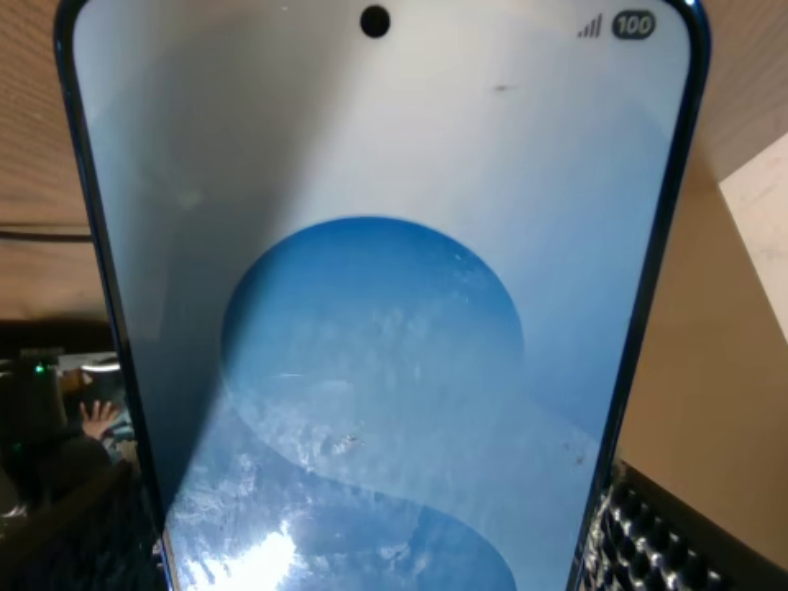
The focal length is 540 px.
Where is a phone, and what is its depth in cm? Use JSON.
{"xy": [381, 169], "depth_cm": 6.5}
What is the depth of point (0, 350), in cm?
42.9
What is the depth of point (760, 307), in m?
0.772
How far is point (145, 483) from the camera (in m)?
0.087
